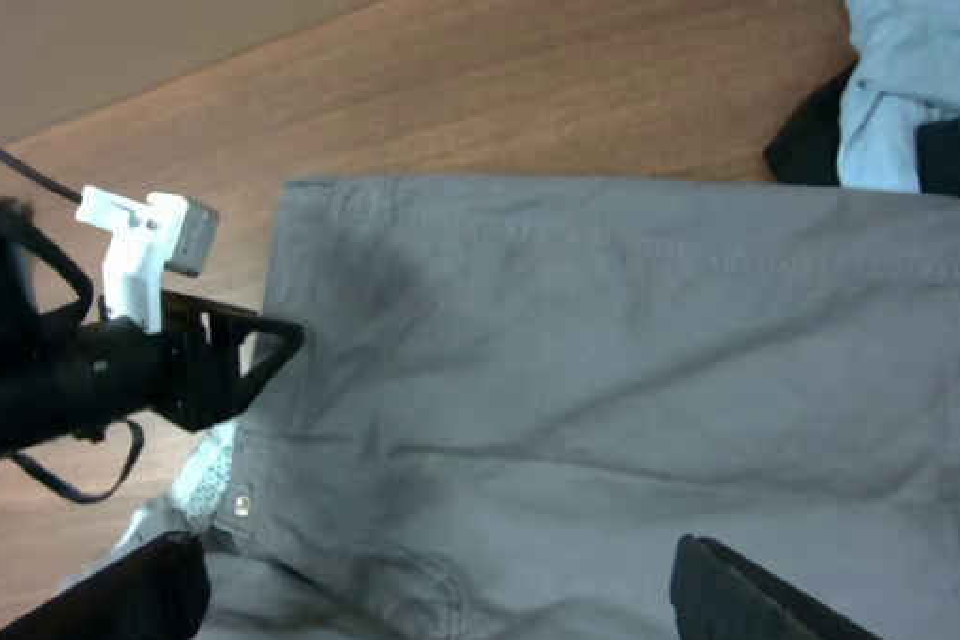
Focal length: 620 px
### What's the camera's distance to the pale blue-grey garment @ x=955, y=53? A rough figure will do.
Approximately 34 cm

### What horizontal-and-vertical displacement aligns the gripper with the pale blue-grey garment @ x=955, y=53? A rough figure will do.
Right 28 cm, up 8 cm

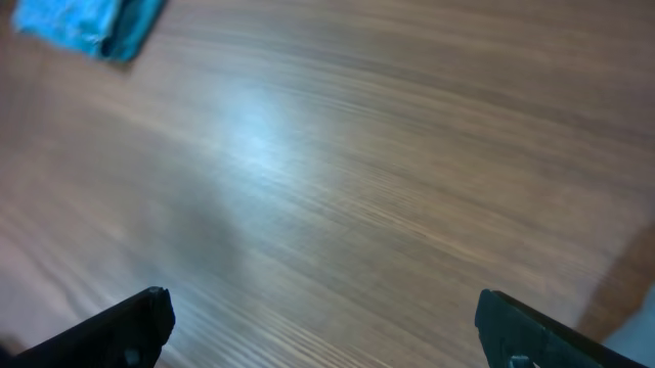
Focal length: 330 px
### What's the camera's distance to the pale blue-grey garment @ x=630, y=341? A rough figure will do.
Approximately 26 cm

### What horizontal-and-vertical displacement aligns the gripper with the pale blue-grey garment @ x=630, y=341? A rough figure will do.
Right 24 cm, down 15 cm

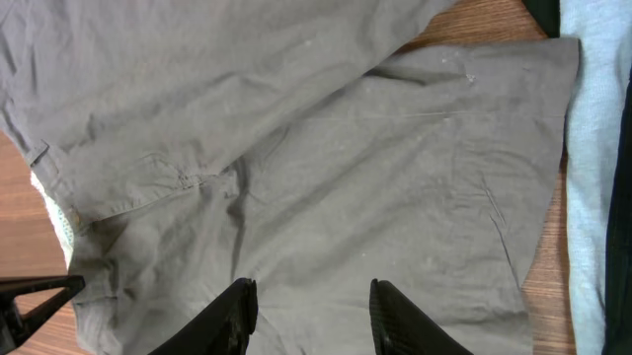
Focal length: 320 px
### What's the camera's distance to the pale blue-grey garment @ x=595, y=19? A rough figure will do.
Approximately 17 cm

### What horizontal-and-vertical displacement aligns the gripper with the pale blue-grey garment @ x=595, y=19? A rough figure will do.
Right 15 cm, up 8 cm

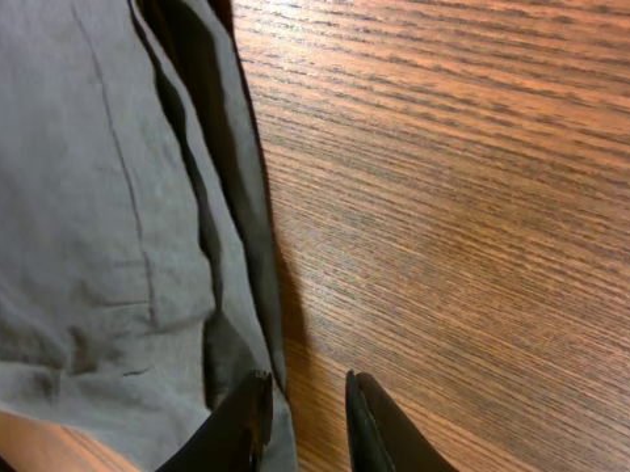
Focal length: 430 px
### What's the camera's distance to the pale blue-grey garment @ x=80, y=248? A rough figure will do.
Approximately 19 cm

